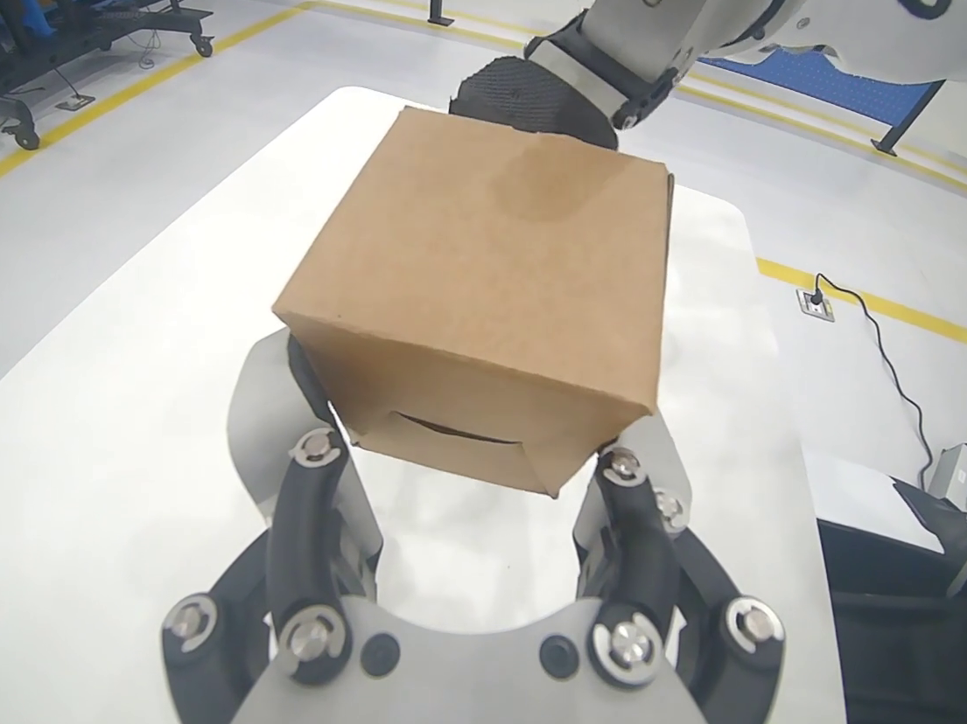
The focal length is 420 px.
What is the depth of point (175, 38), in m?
2.04
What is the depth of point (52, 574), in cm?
21.0
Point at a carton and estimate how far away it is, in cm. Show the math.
Location: (500, 277)
Edge pixels: (306, 254), (660, 342)
Apparent span = √((660 - 306)² + (342 - 254)²) = 365 px
Actual span ≈ 8.1 cm
Distance = focal length · actual span / apparent span = 420 · 8.1 / 365 = 9.3 cm
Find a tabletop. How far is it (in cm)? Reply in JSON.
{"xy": [70, 460], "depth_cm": 24.7}
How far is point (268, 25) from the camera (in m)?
2.24
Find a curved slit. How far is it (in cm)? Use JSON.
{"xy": [455, 428], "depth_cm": 11.0}
